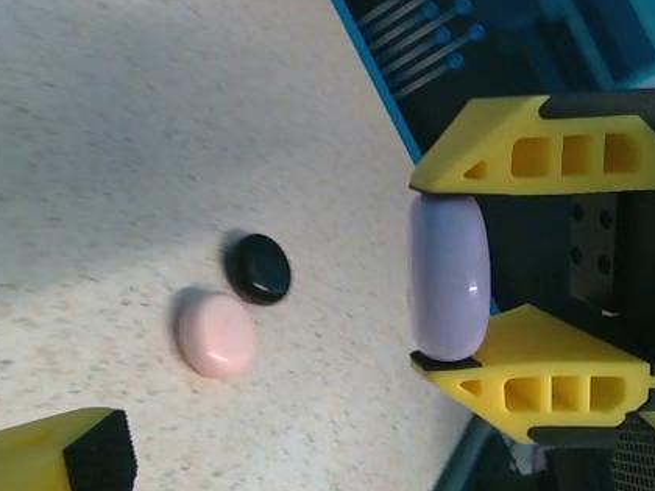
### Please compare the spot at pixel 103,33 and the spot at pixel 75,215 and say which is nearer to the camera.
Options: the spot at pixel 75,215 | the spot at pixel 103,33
the spot at pixel 75,215

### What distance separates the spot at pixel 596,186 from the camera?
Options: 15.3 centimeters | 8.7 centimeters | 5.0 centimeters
15.3 centimeters

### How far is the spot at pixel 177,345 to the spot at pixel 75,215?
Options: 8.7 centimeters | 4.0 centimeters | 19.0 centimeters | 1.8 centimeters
8.7 centimeters

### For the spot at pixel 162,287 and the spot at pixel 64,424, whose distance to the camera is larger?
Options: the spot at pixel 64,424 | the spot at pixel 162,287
the spot at pixel 162,287

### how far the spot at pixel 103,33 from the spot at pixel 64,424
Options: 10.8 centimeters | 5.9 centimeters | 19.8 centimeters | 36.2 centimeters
36.2 centimeters

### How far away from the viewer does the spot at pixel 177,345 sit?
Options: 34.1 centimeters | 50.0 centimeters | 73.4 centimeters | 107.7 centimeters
34.1 centimeters

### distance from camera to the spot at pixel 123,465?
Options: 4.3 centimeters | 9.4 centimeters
9.4 centimeters

